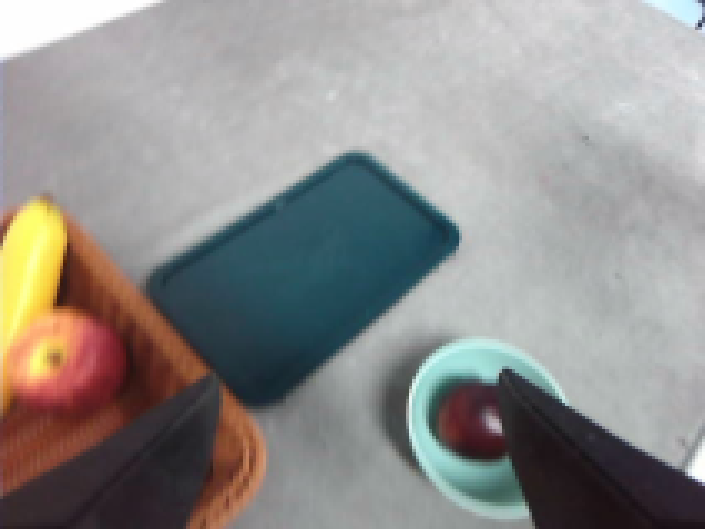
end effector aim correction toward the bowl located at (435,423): Right: 0.058m; down: 0.185m.
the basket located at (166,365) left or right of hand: Left.
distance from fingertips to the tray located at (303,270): 0.342m.
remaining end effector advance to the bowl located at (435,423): 0.222m.
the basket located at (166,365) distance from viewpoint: 0.345m.
